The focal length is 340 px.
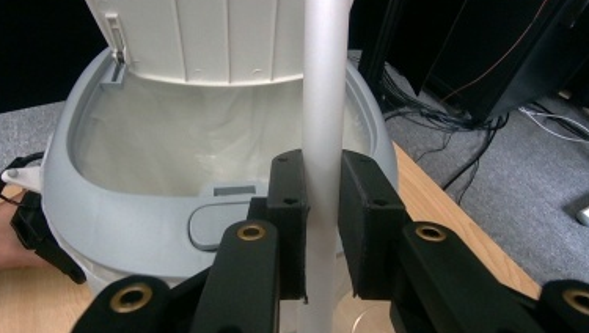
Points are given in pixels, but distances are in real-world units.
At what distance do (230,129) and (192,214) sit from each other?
19.3 centimetres

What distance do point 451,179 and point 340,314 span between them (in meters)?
1.150

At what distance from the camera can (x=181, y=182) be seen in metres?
0.345

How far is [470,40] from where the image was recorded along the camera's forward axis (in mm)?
1355

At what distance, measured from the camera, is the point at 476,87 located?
1468 millimetres

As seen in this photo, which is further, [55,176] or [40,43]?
[40,43]

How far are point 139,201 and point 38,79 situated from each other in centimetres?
125.1

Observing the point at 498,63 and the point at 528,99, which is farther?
the point at 528,99

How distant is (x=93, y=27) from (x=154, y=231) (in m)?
1.161

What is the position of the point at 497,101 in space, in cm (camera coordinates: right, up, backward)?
(84.9, 27.4, -144.1)

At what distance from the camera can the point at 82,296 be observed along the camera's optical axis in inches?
14.02

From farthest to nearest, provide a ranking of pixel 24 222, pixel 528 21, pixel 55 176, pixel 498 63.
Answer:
pixel 498 63, pixel 528 21, pixel 24 222, pixel 55 176

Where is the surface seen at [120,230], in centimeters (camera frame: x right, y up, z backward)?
(-7.4, -2.7, -14.3)

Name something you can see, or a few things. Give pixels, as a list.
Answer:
- grey push button (225, 220)

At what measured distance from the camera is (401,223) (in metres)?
0.077

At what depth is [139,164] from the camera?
0.283 m

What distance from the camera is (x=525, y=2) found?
1142 mm

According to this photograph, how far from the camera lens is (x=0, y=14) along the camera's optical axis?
2.987 ft
